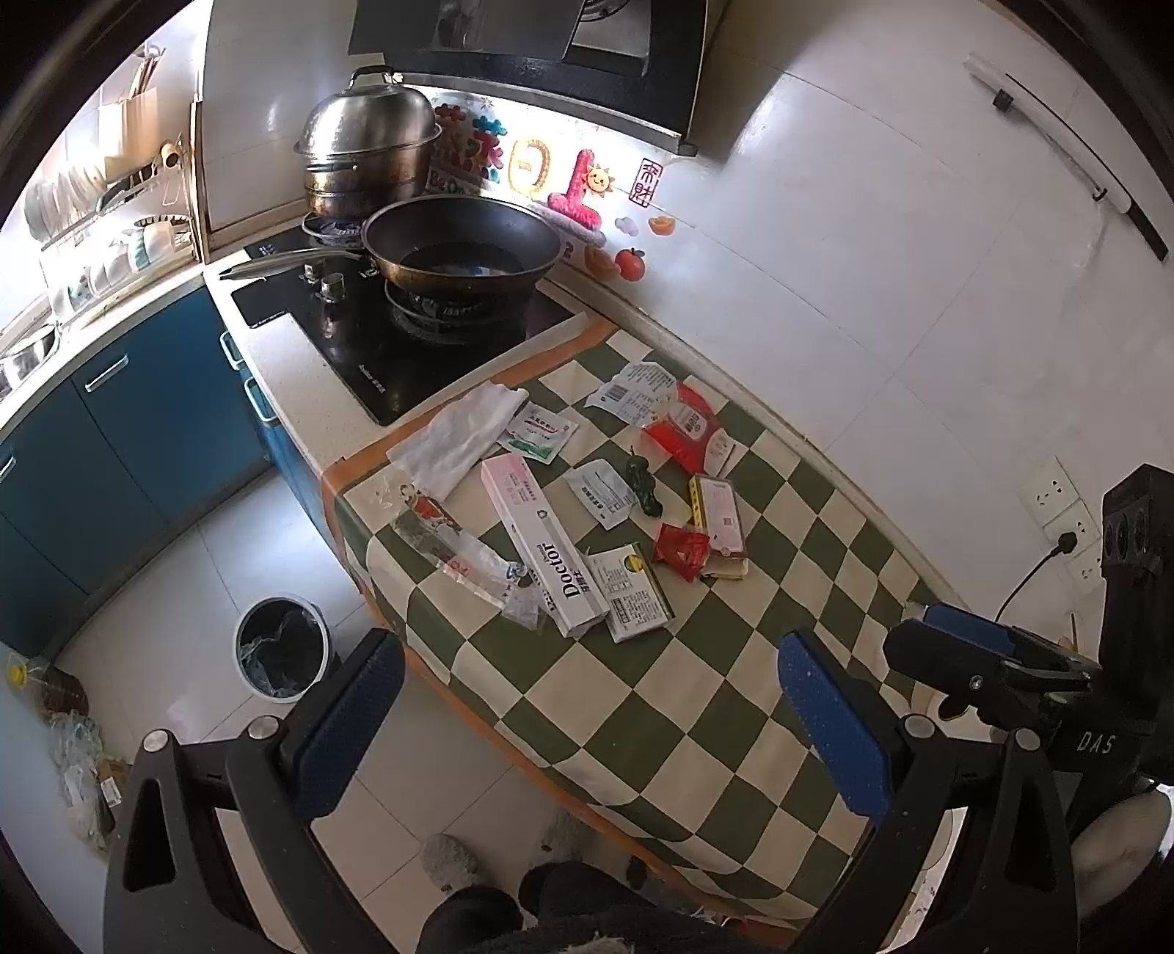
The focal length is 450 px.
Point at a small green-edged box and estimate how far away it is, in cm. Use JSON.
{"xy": [630, 591], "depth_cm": 46.3}
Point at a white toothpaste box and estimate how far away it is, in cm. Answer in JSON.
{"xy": [543, 542], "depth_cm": 45.6}
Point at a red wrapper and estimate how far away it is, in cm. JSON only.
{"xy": [679, 549], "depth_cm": 52.3}
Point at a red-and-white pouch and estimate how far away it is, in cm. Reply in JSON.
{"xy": [686, 428], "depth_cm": 64.2}
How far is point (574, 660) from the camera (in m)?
0.428
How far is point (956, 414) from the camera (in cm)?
47.2
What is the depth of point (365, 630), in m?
1.063
